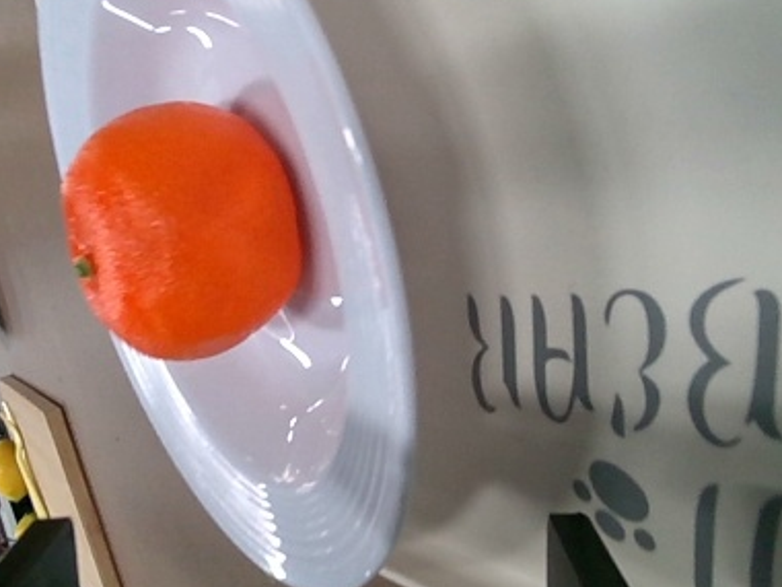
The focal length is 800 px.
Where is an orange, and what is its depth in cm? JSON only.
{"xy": [182, 211], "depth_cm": 19.9}
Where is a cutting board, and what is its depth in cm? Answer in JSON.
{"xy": [44, 427], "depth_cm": 76.0}
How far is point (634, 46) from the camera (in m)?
0.136
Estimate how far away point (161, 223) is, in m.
0.198
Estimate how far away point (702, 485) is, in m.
0.151
